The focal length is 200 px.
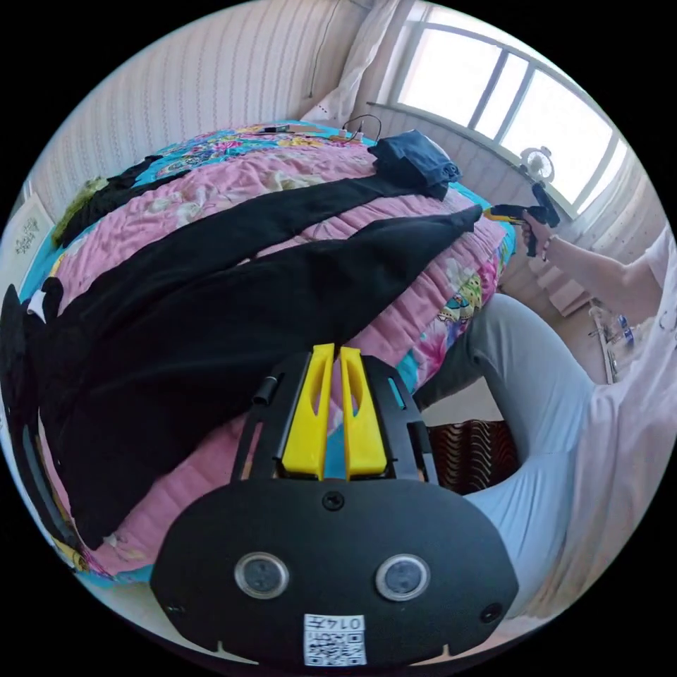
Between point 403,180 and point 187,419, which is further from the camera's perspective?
point 403,180

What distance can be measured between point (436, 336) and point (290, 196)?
1.533 ft

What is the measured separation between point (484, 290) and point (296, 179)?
0.634 metres

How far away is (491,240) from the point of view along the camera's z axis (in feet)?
1.823

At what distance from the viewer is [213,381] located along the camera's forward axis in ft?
0.611

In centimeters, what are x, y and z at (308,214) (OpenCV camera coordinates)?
(-7.5, -28.8, 37.8)

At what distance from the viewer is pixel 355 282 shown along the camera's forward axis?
29.4 cm

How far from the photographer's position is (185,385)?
0.572ft

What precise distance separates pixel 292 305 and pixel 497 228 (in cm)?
98.7

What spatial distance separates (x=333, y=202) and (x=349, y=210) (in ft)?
0.154

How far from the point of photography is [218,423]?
190mm

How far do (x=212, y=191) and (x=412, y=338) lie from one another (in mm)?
632

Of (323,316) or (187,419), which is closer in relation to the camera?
(187,419)

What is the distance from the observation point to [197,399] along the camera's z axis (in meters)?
0.180

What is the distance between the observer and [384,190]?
49.0cm

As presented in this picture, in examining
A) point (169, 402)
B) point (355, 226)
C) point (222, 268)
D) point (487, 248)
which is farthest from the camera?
point (487, 248)

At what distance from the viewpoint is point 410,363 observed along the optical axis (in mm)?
290

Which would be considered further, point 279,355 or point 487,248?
point 487,248

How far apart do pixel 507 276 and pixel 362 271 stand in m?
1.914

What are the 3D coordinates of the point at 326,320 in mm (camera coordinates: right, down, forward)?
(-22, -32, 261)

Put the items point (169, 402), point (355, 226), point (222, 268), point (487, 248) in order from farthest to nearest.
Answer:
point (487, 248) → point (355, 226) → point (222, 268) → point (169, 402)

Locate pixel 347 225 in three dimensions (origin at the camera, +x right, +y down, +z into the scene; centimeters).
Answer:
(1.0, -25.7, 38.2)

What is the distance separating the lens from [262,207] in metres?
0.349
